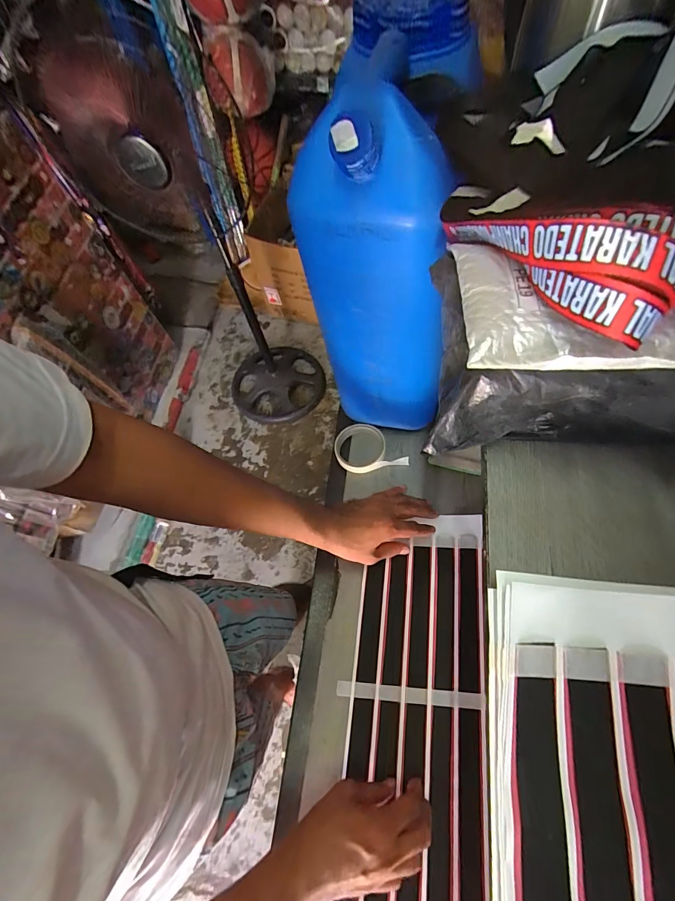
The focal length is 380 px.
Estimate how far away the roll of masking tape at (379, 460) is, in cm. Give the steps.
Edges: (334, 455), (407, 456)
Real size ≈ 12.7 cm
Size in pixels = √((407 − 334)² + (456 − 455)²) = 73 px
Depth = focal length × real size ÷ size in pixels = 380 × 12.7 ÷ 73 = 66.1 cm
